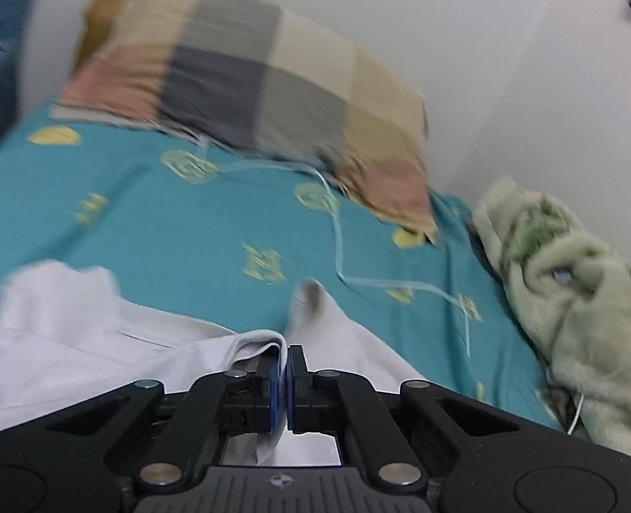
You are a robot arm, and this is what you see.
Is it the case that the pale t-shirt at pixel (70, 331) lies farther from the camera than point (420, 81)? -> no
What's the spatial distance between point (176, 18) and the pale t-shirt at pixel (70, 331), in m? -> approx 0.614 m
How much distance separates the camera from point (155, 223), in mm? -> Around 392 mm.
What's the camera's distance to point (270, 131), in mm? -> Close to 655 mm.
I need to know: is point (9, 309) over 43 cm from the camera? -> no
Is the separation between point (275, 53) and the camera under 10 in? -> no
